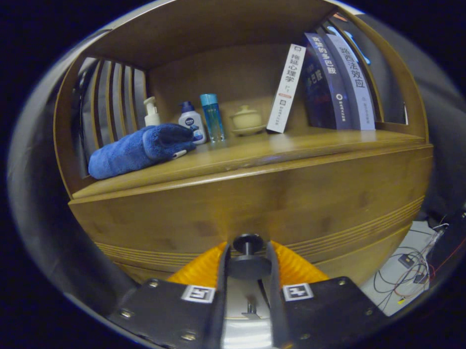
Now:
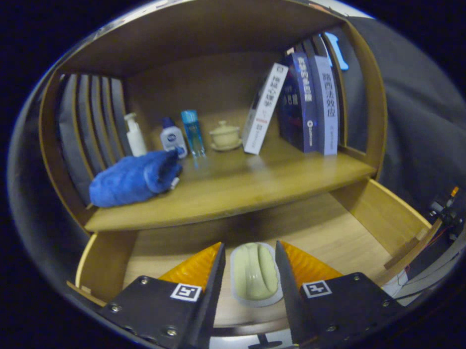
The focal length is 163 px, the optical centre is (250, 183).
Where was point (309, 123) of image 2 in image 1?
[339, 96]
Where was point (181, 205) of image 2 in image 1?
[173, 166]
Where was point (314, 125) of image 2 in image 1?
[344, 98]
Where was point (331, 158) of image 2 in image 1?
[369, 131]
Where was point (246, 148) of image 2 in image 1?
[268, 126]
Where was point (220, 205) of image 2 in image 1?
[221, 159]
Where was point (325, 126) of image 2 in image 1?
[356, 98]
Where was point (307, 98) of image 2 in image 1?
[331, 71]
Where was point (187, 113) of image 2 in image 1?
[206, 95]
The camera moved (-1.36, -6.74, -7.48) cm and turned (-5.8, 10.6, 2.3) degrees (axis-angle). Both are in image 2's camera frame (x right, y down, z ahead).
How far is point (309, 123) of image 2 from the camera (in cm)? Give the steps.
In image 1: (339, 96)
Lens distortion: too large to triangulate
Estimated depth ≈ 30.5 cm
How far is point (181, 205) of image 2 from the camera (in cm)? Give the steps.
In image 1: (173, 166)
Lens distortion: too large to triangulate
Estimated depth ≈ 21.3 cm
